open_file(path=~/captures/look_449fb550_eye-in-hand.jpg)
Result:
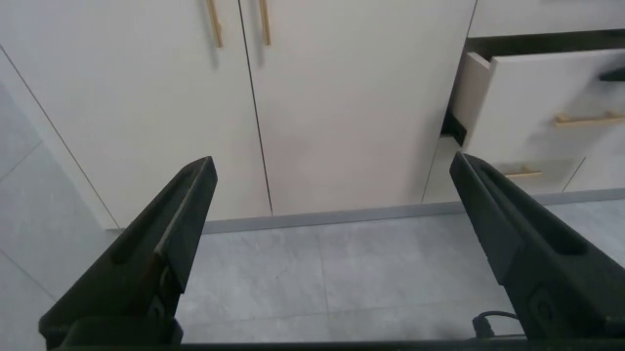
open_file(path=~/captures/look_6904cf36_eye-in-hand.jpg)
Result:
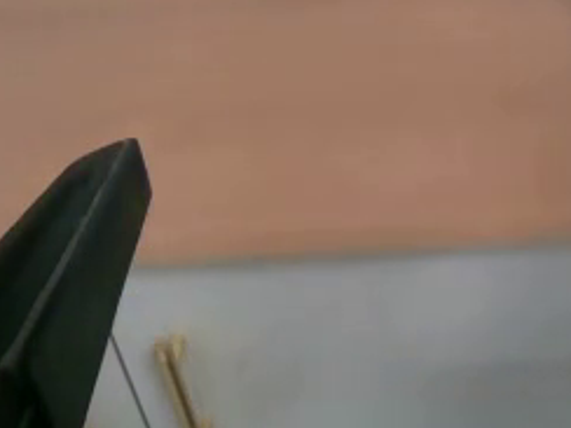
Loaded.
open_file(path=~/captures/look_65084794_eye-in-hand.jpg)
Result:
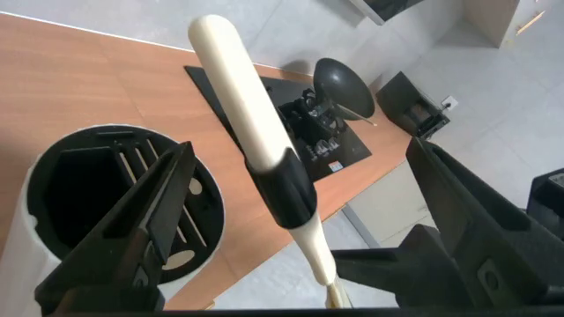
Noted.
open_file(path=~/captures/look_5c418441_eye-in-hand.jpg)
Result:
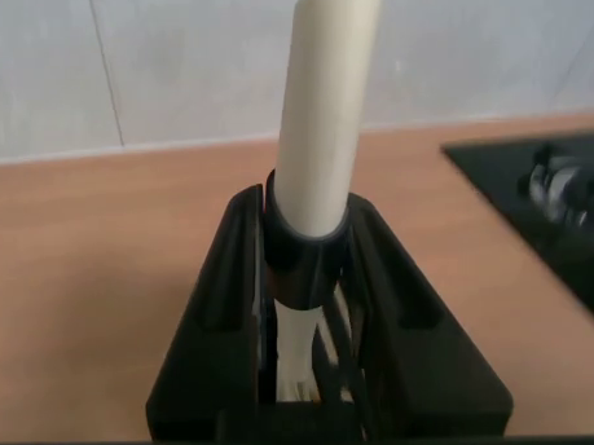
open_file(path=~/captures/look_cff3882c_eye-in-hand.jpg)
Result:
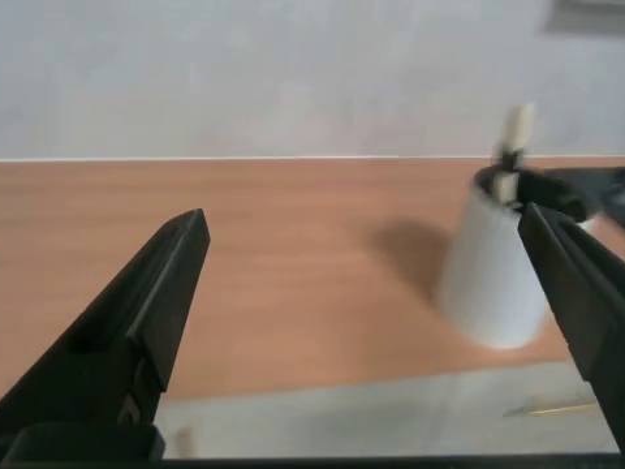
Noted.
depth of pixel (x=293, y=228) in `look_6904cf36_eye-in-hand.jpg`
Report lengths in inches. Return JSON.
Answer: {"answer_in": 14.6}
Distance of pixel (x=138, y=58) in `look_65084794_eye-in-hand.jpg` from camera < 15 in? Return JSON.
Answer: {"answer": false}
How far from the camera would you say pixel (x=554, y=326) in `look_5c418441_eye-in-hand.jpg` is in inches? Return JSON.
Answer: {"answer_in": 17.0}
